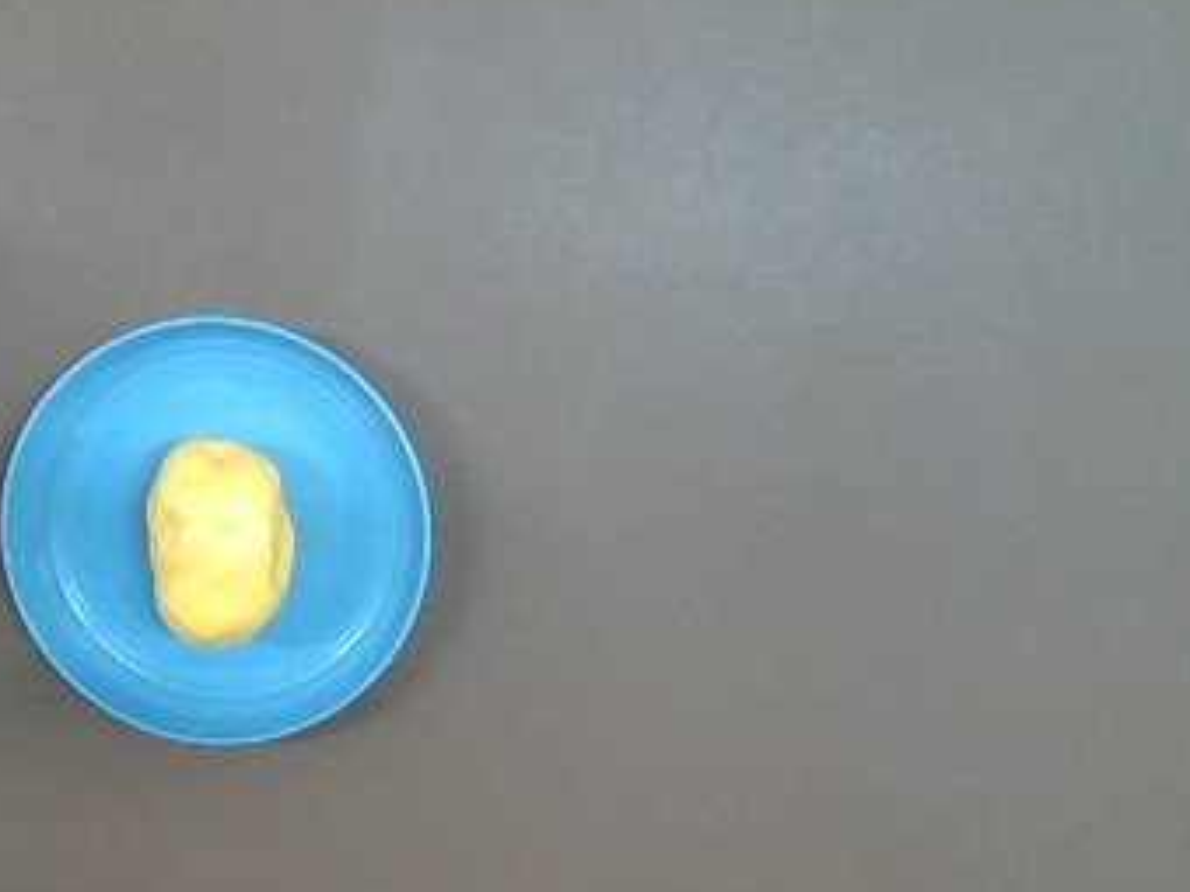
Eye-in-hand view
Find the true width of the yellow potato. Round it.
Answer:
To grasp the yellow potato, the gripper must open about 6cm.
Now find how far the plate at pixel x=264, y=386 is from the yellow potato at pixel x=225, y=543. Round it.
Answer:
The direct distance between the yellow potato at pixel x=225, y=543 and the plate at pixel x=264, y=386 works out to 8cm.
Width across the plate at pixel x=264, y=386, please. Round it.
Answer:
The breadth of the plate at pixel x=264, y=386 is about 20cm.
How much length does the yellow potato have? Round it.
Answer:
At full length, the yellow potato measures close to 9cm.
